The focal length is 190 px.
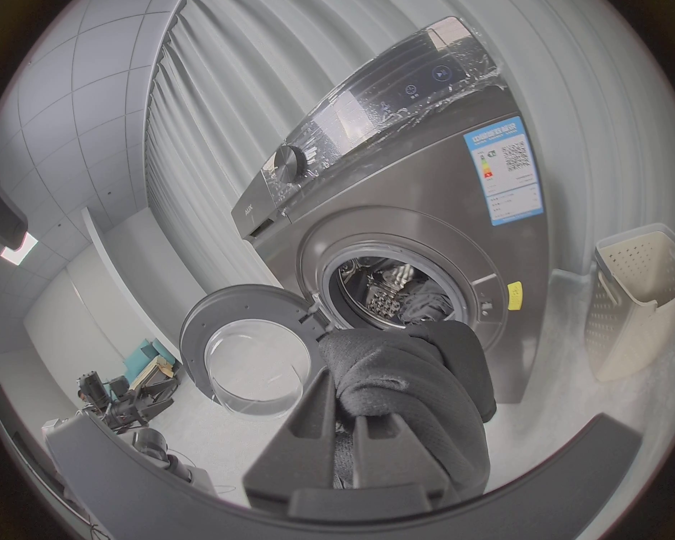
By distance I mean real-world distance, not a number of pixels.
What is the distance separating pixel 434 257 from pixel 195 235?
2643mm

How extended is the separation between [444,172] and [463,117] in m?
0.07

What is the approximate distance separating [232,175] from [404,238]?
1.26 metres

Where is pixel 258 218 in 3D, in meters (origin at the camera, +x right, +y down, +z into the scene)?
(-0.173, -0.113, 0.384)

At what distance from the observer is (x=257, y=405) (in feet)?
1.54

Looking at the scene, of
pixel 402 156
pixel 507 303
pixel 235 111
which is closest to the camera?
pixel 402 156

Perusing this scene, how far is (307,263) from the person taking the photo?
0.43m

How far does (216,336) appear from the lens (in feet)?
1.35

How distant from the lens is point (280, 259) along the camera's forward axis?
0.46 m

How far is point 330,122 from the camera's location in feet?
0.66

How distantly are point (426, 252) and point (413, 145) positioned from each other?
15.1cm

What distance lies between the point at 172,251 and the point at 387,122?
171.81 inches

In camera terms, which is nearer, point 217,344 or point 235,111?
point 217,344

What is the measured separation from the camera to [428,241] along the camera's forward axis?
0.25m

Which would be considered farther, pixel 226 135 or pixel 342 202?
pixel 226 135

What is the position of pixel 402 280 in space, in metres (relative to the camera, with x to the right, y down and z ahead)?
(0.243, 0.039, 0.681)

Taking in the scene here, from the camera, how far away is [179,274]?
118.61 inches

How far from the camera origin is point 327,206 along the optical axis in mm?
288

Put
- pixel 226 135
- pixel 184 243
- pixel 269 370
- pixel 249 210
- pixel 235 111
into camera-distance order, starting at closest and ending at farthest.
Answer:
pixel 249 210, pixel 269 370, pixel 235 111, pixel 226 135, pixel 184 243

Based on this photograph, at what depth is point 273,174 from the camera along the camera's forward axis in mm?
302

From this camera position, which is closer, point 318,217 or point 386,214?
point 386,214

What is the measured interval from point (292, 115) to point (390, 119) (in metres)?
0.80

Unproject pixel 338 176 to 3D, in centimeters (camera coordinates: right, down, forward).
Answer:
(0.1, -13.2, 24.5)
